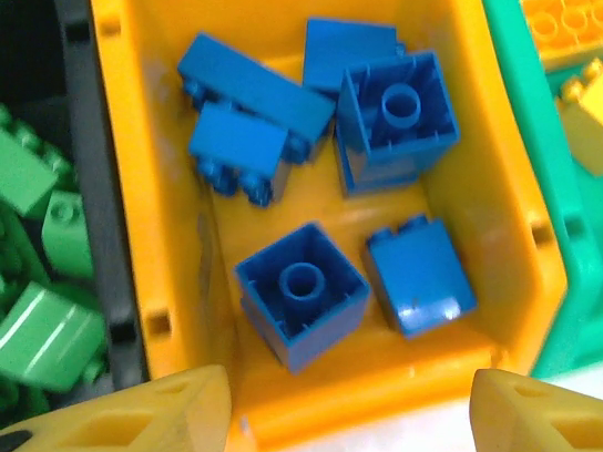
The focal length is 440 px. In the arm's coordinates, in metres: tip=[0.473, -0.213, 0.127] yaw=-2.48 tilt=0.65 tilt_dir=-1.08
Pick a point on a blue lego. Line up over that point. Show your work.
Blue lego: at (304, 299)
Going straight down, the gripper lands at: (324, 354)
Offset right in the image: about -0.009 m
Offset up in the image: about 0.021 m
Image right, in the arm's axes = (cos(yaw), sin(yaw)) = (cos(-2.48), sin(-2.48)) = (-0.789, -0.614)
Image up, in the arm's axes = (-sin(yaw), cos(yaw)) = (0.614, -0.789)
Move = offset right * image right + offset up * image up = -0.009 * (-0.789, -0.614) + 0.021 * (0.614, -0.789) = (0.020, -0.011) m
Target = tip + move = (0.473, -0.213) + (0.020, -0.011) = (0.493, -0.224) m
Length of the move = sqrt(0.020^2 + (-0.011)^2) = 0.023 m
Lined up already (within 0.02 m)? 0.023 >= 0.02, so no
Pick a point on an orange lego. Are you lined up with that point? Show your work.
Orange lego: at (580, 22)
Going straight down, the gripper lands at: (324, 354)
Offset right in the image: about 0.119 m
Offset up in the image: about 0.152 m
Image right, in the arm's axes = (cos(yaw), sin(yaw)) = (cos(-2.48), sin(-2.48)) = (-0.789, -0.614)
Image up, in the arm's axes = (-sin(yaw), cos(yaw)) = (0.614, -0.789)
Move = offset right * image right + offset up * image up = 0.119 * (-0.789, -0.614) + 0.152 * (0.614, -0.789) = (-0.001, -0.193) m
Target = tip + move = (0.473, -0.213) + (-0.001, -0.193) = (0.472, -0.406) m
Length of the move = sqrt((-0.001)^2 + (-0.193)^2) = 0.193 m
Lined up (within 0.02 m)? 0.193 >= 0.02, so no
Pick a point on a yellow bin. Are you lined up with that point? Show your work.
Yellow bin: at (188, 233)
Going straight down, the gripper lands at: (324, 354)
Offset right in the image: about -0.047 m
Offset up in the image: about 0.042 m
Image right, in the arm's axes = (cos(yaw), sin(yaw)) = (cos(-2.48), sin(-2.48)) = (-0.789, -0.614)
Image up, in the arm's axes = (-sin(yaw), cos(yaw)) = (0.614, -0.789)
Move = offset right * image right + offset up * image up = -0.047 * (-0.789, -0.614) + 0.042 * (0.614, -0.789) = (0.063, -0.004) m
Target = tip + move = (0.473, -0.213) + (0.063, -0.004) = (0.536, -0.217) m
Length of the move = sqrt(0.063^2 + (-0.004)^2) = 0.063 m
Lined up (within 0.02 m)? 0.063 >= 0.02, so no
